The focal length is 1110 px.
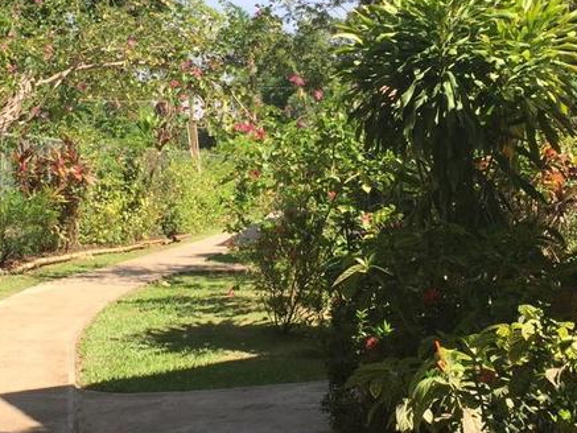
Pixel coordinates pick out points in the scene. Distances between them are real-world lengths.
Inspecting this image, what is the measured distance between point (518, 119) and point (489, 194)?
1.80 feet

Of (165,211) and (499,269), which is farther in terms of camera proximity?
(165,211)

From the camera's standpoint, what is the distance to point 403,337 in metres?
5.52

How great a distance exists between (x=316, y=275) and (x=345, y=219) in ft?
3.93

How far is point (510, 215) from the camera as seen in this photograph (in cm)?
781

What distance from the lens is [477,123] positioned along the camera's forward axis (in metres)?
7.36

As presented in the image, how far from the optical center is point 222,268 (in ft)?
60.6

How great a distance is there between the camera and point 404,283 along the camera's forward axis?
5.64m

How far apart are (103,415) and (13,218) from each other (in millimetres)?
10882

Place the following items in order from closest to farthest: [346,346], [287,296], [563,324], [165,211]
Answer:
[563,324]
[346,346]
[287,296]
[165,211]

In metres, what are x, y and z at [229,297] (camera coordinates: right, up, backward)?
(-0.80, -1.09, -14.87)

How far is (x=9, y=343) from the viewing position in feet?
36.5

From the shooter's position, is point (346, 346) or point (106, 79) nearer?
point (346, 346)

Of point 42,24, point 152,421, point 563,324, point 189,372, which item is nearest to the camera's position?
point 563,324

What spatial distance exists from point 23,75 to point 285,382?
883 cm

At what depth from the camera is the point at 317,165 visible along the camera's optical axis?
10.4 meters

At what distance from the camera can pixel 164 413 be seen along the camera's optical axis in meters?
8.23

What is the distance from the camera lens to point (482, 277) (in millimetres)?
5266

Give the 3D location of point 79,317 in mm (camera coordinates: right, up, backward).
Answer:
(-2477, -1200, -13023)

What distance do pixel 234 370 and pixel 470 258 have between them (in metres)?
4.84

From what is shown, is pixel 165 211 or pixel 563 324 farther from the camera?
pixel 165 211

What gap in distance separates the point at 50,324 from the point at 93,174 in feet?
26.0

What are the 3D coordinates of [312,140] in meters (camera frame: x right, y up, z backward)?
(0.22, 0.72, -10.64)
